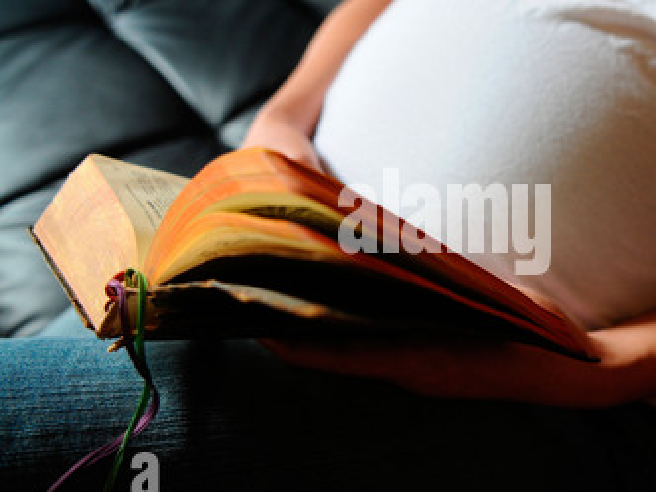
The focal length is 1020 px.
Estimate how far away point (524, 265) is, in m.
0.561
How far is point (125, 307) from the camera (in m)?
0.445
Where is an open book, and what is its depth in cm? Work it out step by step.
Location: (269, 255)
Edge pixels: (40, 220), (581, 330)
Size in the image = √((581 - 40)² + (330 - 220)²) = 552 px
True size ≈ 24.0 cm
Distance = focal length · true size / size in the image = 1020 · 24.0 / 552 = 44.3 cm
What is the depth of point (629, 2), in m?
0.590
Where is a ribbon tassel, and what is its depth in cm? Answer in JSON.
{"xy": [147, 394], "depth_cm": 46.9}
